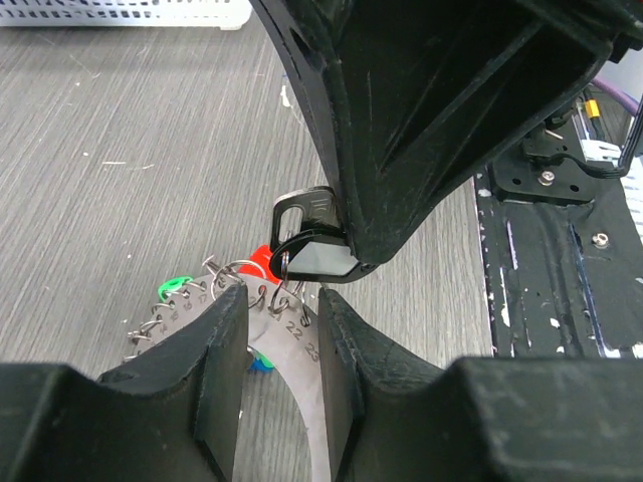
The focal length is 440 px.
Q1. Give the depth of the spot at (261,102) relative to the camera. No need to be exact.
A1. I'd estimate 36 centimeters.

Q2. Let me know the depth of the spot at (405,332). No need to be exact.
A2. 26 centimeters.

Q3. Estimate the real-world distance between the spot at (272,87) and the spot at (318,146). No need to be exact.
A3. They're about 28 centimeters apart.

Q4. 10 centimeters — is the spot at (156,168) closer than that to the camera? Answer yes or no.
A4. no

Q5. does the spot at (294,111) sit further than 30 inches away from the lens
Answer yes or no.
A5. no

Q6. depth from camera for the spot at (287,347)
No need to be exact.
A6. Looks like 15 centimeters.

